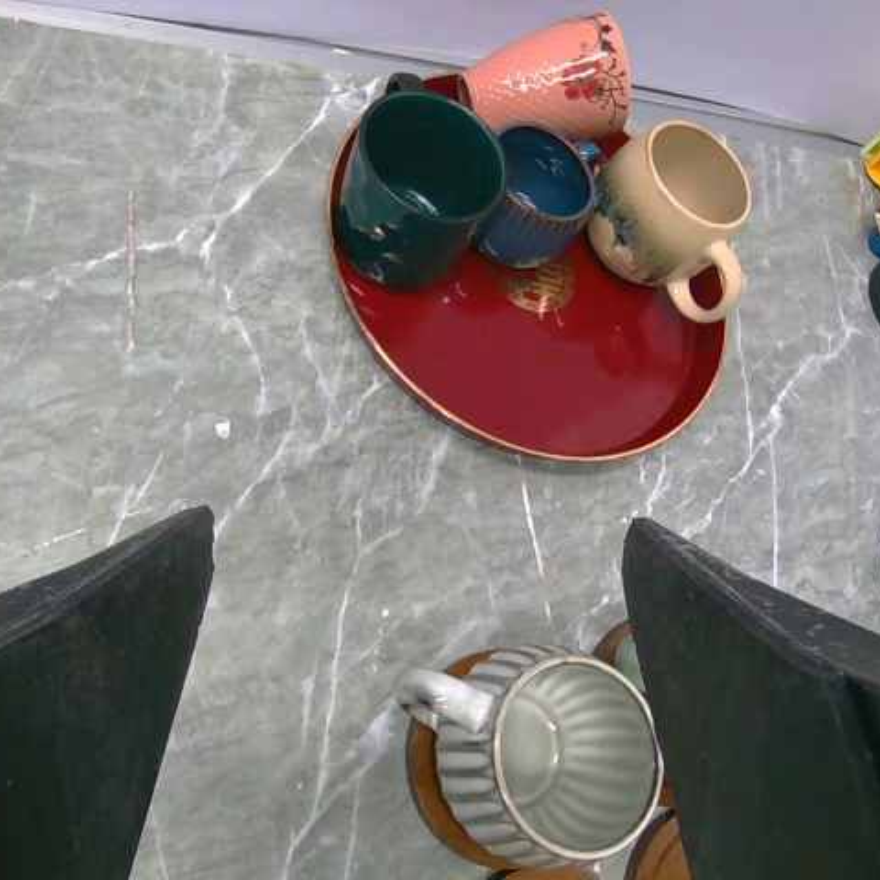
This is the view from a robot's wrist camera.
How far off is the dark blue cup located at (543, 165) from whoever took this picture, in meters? 0.486 meters.
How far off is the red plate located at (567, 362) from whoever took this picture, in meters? 0.491 meters.
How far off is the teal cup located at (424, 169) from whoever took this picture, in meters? 0.452 meters.
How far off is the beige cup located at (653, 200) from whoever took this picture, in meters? 0.454 meters.
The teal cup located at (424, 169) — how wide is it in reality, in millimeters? 78 millimeters.
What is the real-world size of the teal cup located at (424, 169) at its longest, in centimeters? 11.5 centimeters.
